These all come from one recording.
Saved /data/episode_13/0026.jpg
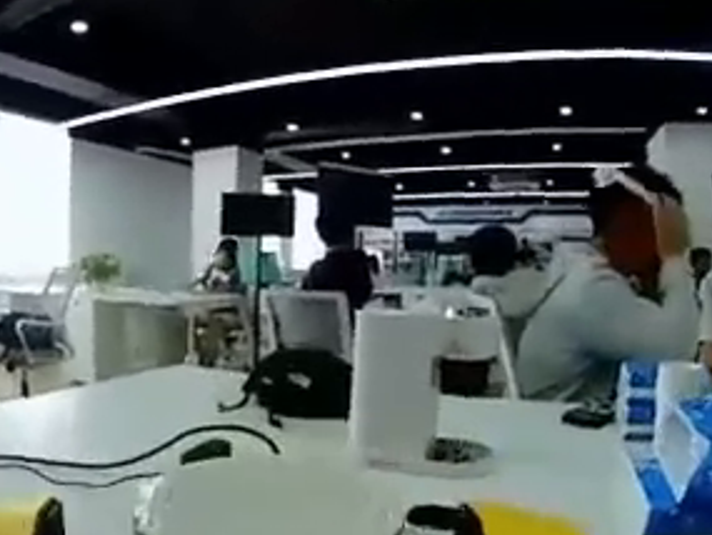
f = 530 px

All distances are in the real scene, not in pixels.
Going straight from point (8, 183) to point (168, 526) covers 6.0 m.
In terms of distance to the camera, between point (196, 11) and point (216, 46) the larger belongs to point (216, 46).
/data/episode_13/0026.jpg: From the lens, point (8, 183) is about 4.7 m away.
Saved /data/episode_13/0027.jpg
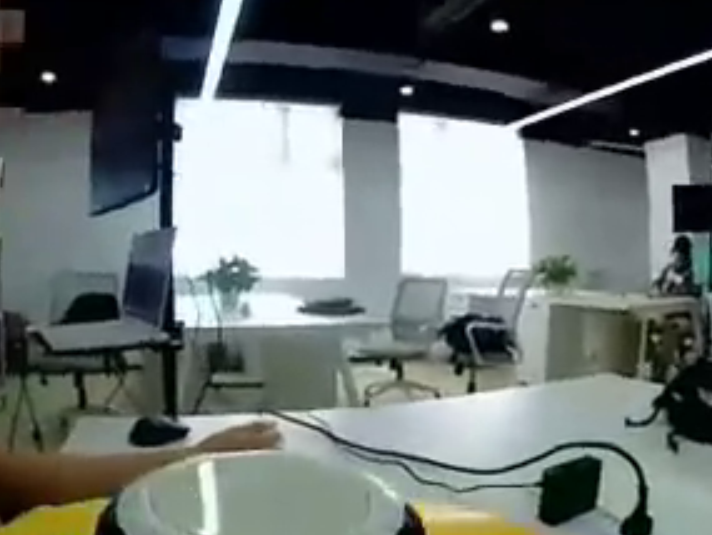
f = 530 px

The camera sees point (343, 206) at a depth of 5.3 m.
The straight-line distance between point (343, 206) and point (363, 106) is 1.1 m.
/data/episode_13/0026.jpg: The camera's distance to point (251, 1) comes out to 3.5 m.
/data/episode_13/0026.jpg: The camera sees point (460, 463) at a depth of 0.7 m.
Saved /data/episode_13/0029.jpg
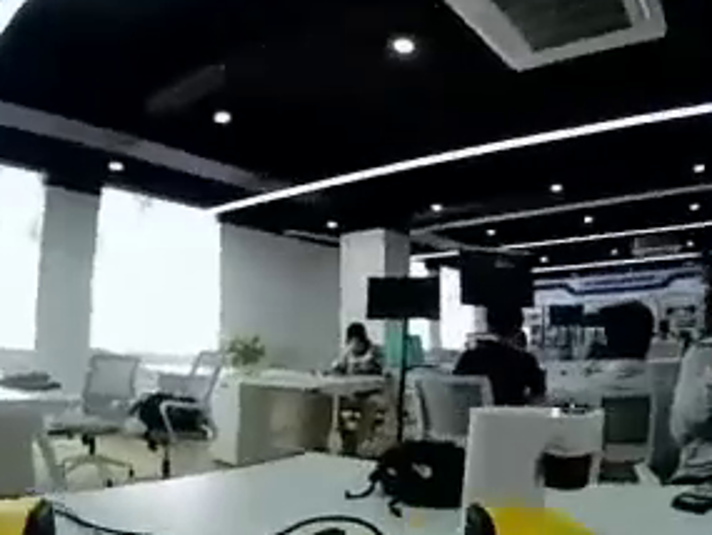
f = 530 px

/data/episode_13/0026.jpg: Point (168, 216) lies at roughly 6.3 m from the camera.
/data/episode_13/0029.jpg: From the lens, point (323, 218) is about 6.5 m away.
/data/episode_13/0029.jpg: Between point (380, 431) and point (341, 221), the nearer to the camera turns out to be point (380, 431).
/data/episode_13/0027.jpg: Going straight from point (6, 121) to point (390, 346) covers 3.8 m.
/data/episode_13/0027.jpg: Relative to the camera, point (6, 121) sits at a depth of 3.8 m.
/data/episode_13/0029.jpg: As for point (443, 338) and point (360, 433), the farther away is point (443, 338).
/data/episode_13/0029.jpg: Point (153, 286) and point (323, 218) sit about 2.2 m from each other.
